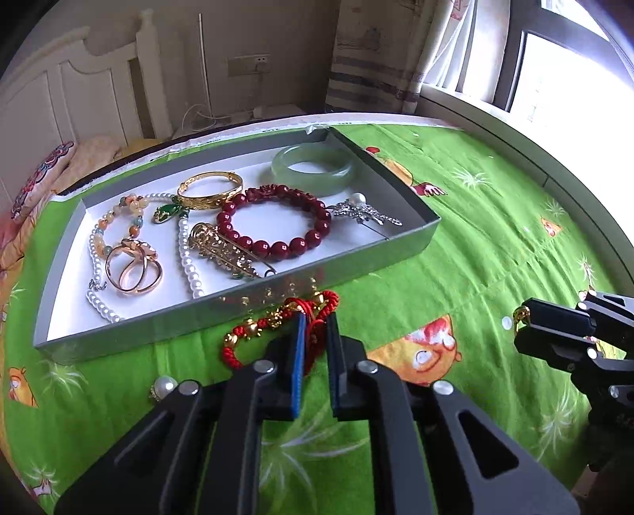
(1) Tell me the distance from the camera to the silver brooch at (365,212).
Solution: about 16.4 cm
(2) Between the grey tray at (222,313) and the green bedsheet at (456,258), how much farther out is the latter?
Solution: about 4.9 cm
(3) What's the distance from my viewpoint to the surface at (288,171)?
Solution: about 19.5 cm
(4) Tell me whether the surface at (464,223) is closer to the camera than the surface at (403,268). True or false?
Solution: false
